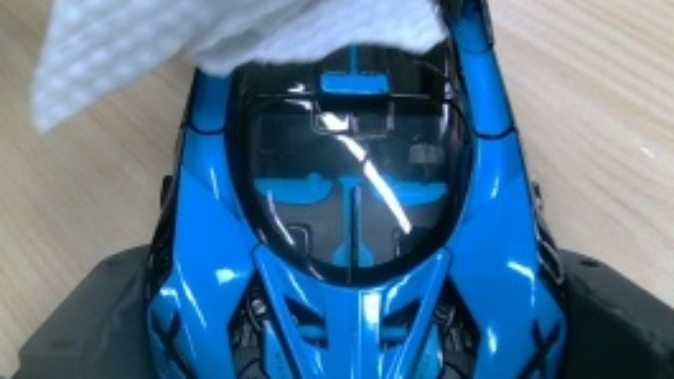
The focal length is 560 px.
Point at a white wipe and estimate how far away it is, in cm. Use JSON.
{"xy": [237, 3], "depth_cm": 9.0}
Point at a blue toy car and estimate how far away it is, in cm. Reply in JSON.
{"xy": [357, 278], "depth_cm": 8.7}
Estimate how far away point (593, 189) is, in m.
0.124
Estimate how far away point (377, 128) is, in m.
0.096
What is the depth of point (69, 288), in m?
0.113
